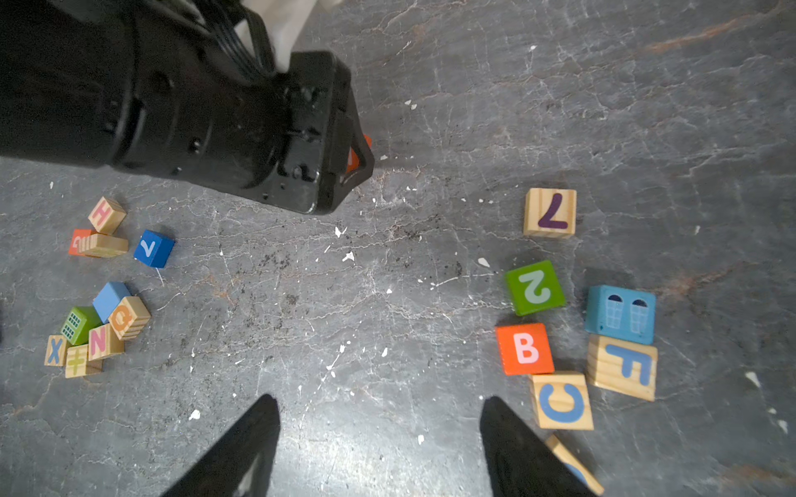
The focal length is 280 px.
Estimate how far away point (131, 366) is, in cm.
28.7
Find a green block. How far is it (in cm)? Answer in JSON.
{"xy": [535, 287], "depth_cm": 18.9}
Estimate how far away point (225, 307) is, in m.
0.270
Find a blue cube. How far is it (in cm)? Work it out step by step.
Location: (620, 311)
Opposite edges: (616, 338), (626, 289)
Apparent size = sqrt((626 - 616)^2 + (338 - 289)^2) = 50 px
Actual size: about 2.9 cm
Distance = focal length * actual size / apparent size = 280 * 2.9 / 50 = 16.2 cm
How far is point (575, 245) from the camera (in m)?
0.201
